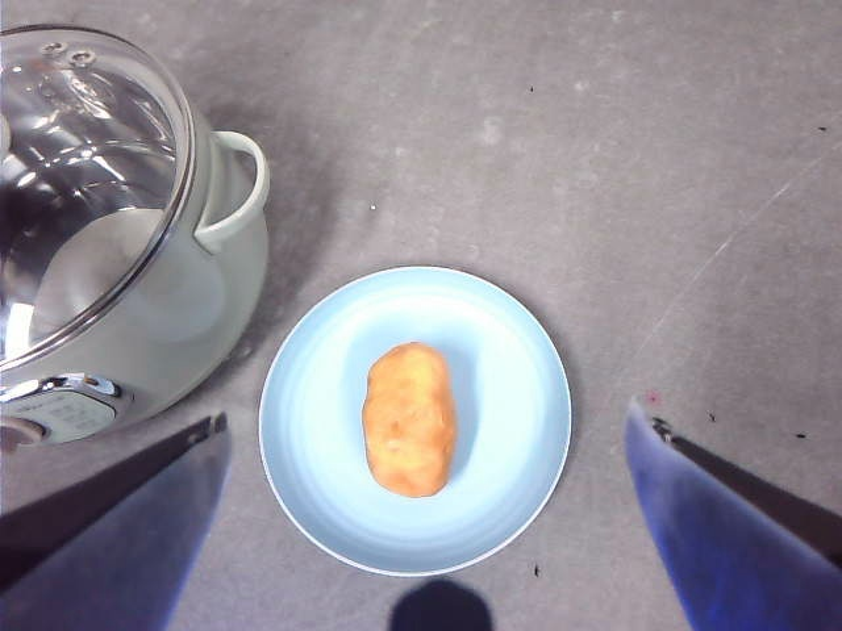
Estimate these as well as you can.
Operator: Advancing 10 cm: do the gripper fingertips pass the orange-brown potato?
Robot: no
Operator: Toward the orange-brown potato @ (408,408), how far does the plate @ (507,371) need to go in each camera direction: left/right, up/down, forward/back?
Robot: 6.5 cm left, 1.6 cm down, 5.8 cm back
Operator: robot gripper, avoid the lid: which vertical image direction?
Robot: down
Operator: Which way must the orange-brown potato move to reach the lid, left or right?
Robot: left
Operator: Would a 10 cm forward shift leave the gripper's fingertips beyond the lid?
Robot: no
